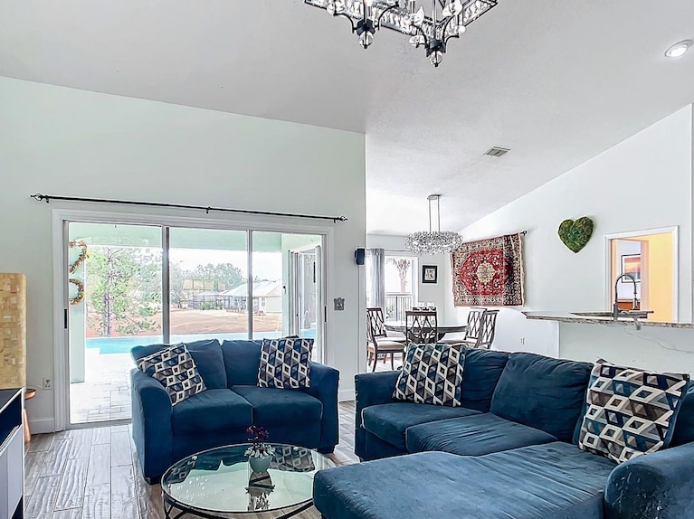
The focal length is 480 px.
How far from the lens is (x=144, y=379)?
3193 millimetres

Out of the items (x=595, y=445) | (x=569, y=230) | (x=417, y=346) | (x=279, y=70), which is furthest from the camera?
(x=569, y=230)

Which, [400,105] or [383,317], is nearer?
[400,105]

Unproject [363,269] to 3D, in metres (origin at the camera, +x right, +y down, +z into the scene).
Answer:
(0.17, 0.13, 5.58)

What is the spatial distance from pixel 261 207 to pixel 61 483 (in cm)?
311

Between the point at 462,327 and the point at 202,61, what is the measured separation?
527 cm

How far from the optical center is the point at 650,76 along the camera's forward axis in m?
5.05

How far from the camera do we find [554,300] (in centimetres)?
742

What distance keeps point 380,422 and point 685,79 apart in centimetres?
472

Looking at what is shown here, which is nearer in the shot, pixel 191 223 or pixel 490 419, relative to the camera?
pixel 490 419

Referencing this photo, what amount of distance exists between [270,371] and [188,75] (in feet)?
8.65

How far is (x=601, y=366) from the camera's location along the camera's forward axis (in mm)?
2445

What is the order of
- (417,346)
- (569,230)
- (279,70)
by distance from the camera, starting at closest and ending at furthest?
(417,346)
(279,70)
(569,230)

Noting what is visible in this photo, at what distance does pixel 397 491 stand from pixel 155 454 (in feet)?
6.02

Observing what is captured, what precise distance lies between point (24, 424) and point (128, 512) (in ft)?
5.61

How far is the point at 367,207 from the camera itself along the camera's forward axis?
8.13 metres

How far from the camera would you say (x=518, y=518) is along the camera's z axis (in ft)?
5.18

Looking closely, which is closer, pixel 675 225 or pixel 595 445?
pixel 595 445

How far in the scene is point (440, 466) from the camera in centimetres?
202

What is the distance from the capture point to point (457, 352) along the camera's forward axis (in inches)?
132

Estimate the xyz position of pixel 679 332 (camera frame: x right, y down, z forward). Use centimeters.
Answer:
(245, 56, 378)

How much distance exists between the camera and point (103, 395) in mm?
4514

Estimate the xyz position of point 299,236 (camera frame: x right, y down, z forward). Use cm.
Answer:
(-56, -25, 547)
